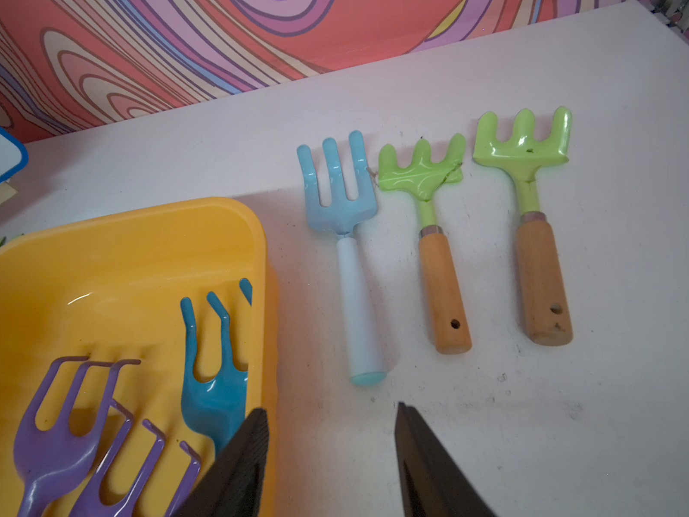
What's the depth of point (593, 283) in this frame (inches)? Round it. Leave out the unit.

8

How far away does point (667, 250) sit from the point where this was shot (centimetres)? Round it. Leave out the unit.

21

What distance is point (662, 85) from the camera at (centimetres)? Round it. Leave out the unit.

30

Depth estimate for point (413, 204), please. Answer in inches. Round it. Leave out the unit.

10

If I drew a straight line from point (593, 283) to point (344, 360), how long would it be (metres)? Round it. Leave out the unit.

0.19

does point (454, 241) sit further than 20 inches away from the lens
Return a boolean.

false

